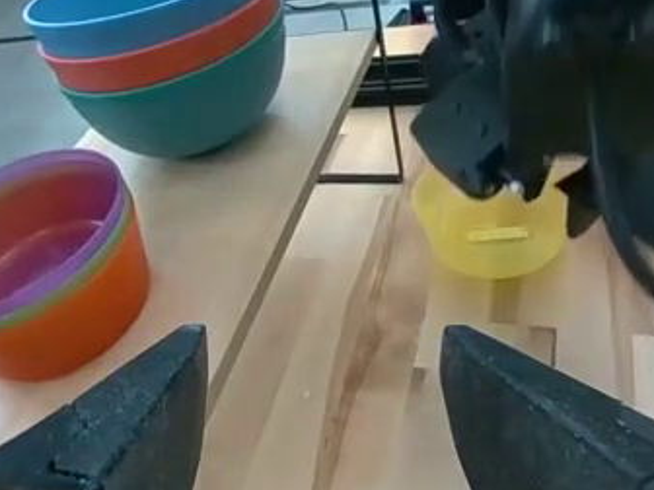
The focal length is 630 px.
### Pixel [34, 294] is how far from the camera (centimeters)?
24.6cm

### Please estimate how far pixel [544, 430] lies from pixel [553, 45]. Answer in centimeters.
16.6cm

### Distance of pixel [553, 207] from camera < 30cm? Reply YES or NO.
NO

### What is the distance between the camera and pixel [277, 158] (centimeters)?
38.5cm

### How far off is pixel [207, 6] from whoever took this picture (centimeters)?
32.0cm

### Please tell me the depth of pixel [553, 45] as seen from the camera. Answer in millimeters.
210mm

